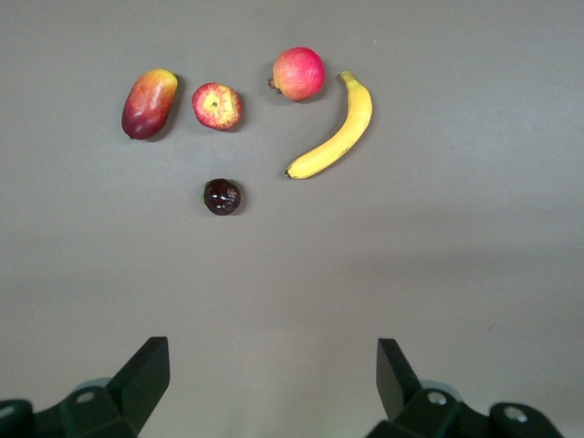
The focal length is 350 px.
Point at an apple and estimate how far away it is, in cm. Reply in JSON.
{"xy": [217, 107], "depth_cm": 53.1}
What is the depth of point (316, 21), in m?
0.568
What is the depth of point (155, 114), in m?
0.555
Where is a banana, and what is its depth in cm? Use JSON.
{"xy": [325, 154], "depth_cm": 55.8}
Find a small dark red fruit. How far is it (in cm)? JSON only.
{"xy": [222, 195], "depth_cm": 56.4}
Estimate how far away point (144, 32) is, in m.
0.583
